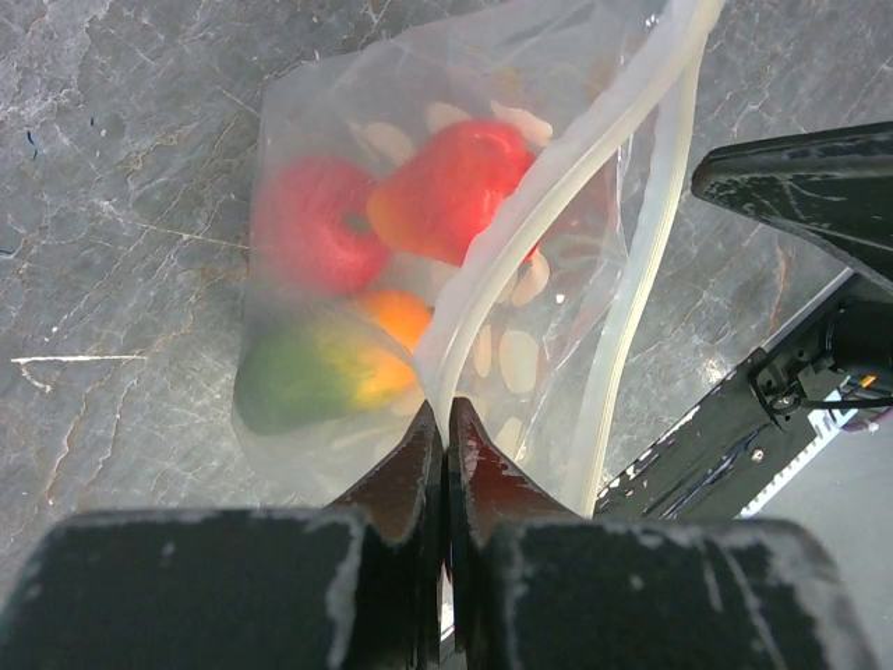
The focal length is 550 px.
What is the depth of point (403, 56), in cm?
34.0
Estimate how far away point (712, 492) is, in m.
0.46
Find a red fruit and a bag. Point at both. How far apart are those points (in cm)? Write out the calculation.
Red fruit: at (309, 236), depth ≈ 33.6 cm
Bag: at (547, 112), depth ≈ 36.4 cm
Difference across the image ≈ 17.6 cm
Depth difference = 36.4 − 33.6 = 2.8 cm
Straight-line distance = √(difference across the image² + depth difference²) = √(17.6² + 2.8²) = 17.8 cm
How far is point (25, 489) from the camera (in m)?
0.31
